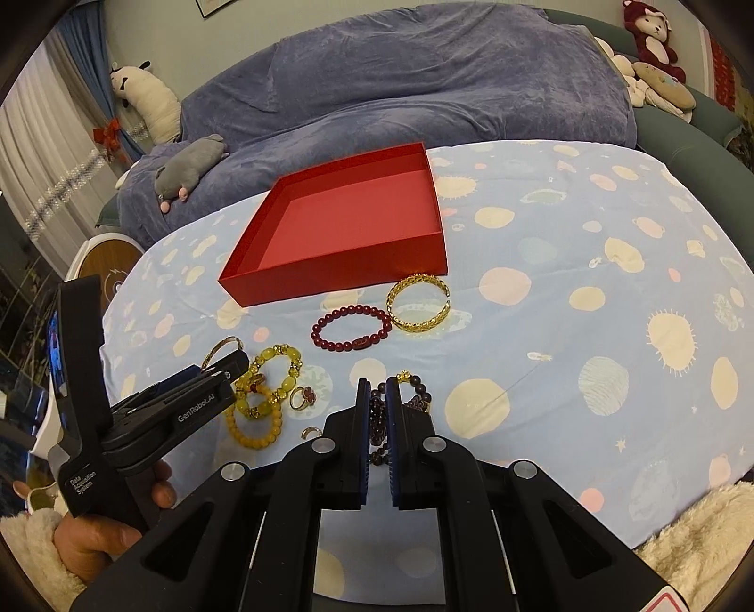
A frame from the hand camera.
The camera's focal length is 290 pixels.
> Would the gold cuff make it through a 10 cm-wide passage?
Yes.
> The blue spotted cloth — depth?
22.0 cm.
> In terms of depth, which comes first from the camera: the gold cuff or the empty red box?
The gold cuff.
